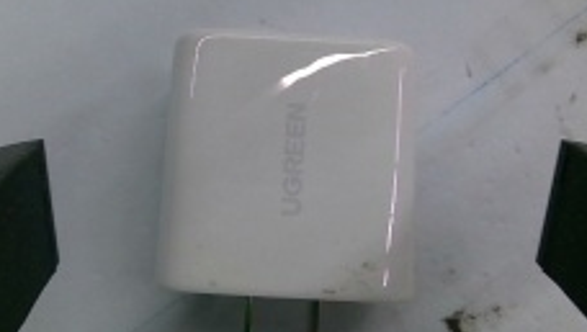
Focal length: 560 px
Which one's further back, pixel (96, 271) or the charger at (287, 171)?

Pixel (96, 271)

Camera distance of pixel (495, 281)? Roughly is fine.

13 cm

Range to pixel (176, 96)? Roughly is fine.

10 cm

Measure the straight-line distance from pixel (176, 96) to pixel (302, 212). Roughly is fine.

3 cm

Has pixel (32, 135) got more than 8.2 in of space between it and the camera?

Nope

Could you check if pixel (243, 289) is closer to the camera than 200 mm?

Yep

